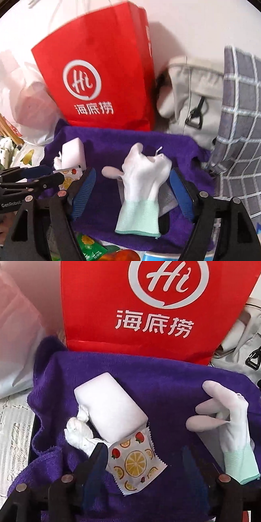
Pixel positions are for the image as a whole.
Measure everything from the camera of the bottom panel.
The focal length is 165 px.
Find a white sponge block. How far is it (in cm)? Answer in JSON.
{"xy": [110, 405], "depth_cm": 17.5}
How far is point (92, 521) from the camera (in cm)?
11.0
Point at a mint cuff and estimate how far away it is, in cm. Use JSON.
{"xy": [241, 465], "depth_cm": 18.4}
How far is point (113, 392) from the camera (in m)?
0.185
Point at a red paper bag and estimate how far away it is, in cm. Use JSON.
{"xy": [162, 285], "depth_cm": 13.9}
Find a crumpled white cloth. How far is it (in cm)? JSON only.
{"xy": [80, 435], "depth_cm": 15.9}
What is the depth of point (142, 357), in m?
0.223
